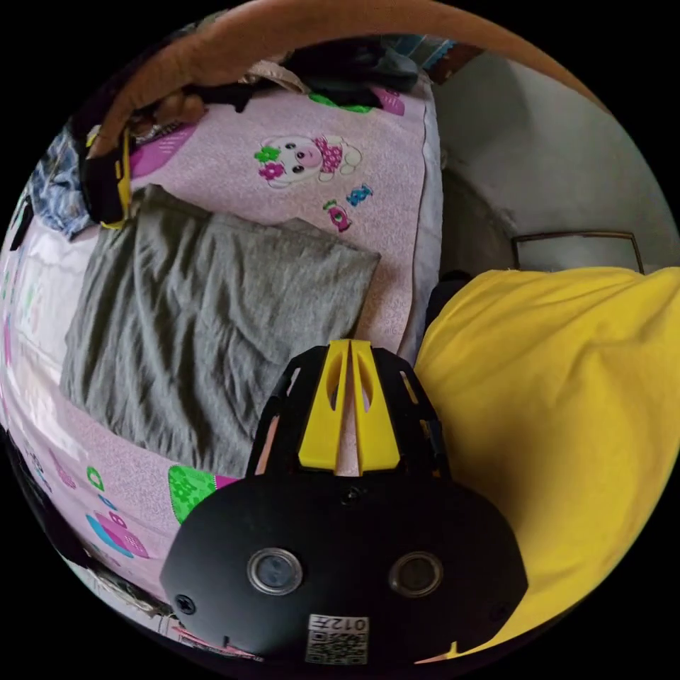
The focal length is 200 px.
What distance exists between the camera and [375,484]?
0.162 ft

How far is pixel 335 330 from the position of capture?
158 millimetres

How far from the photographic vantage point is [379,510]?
4.3 centimetres

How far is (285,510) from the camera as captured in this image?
0.139 feet

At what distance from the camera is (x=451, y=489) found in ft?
0.152

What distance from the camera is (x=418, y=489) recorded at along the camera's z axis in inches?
1.85

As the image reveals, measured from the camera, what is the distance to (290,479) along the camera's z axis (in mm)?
50

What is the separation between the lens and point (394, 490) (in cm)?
4.8

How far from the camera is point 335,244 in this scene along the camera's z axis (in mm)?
154
